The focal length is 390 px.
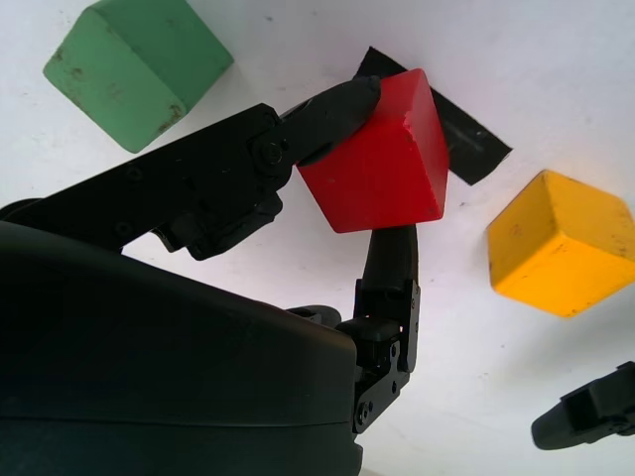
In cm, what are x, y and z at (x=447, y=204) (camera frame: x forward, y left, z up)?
(22.7, -7.1, 2.0)

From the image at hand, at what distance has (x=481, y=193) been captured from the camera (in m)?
0.216

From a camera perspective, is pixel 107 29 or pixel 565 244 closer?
pixel 107 29

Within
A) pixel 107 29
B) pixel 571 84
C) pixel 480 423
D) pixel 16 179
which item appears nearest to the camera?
pixel 107 29

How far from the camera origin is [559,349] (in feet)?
1.010

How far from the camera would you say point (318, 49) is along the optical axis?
177mm

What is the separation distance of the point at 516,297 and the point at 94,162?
0.915 feet

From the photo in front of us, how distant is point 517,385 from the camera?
0.365 m

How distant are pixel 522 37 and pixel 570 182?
7.8 centimetres

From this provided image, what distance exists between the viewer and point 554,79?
165mm

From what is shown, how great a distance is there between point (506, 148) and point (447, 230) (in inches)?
2.55

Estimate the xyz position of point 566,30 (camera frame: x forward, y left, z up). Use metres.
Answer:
(0.151, -0.094, 0.082)

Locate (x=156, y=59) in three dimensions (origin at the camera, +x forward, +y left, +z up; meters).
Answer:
(0.151, 0.066, 0.070)

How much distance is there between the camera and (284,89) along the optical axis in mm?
196

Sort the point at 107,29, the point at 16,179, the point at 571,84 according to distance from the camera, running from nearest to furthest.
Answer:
the point at 107,29 < the point at 571,84 < the point at 16,179

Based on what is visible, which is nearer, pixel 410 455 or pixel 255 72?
pixel 255 72

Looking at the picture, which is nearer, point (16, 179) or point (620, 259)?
point (620, 259)

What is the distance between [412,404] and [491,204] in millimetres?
312

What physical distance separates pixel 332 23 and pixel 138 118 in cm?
9.3

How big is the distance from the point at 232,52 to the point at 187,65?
0.032 m

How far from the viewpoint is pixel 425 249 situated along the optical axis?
0.258m

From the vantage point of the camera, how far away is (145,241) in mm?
325

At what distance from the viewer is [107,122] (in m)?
0.171
